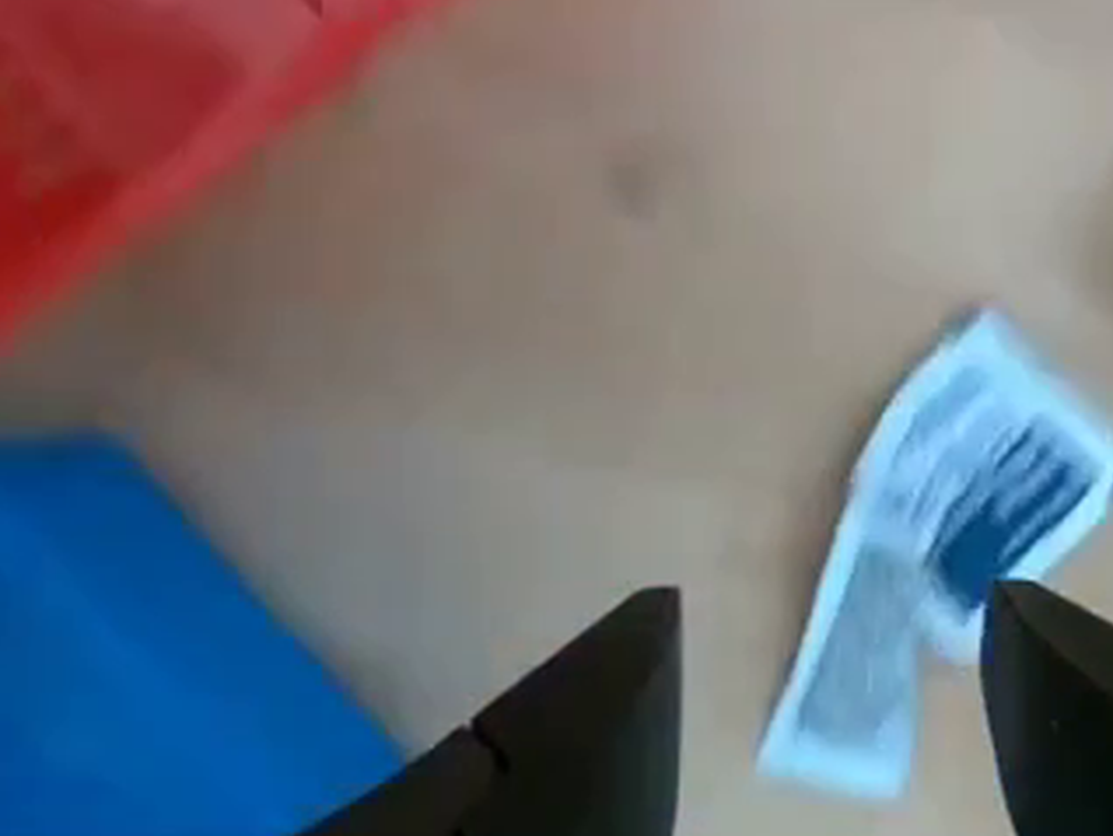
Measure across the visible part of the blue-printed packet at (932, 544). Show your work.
Physical size ≈ 9.6 cm
Edges: (763, 773), (1057, 377)
Apparent size = √((1057 - 763)² + (773 - 377)²) = 493 px
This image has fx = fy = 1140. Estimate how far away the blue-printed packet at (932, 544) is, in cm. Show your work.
Distance = focal length · physical size / apparent size = 1140 · 9.6 / 493 = 22.2 cm
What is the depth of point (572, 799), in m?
0.07
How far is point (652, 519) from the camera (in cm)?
20.9
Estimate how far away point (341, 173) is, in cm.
18.7
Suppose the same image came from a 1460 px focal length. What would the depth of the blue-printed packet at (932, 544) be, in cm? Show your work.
Distance = focal length · physical size / apparent size = 1460 · 9.6 / 493 = 28.4 cm
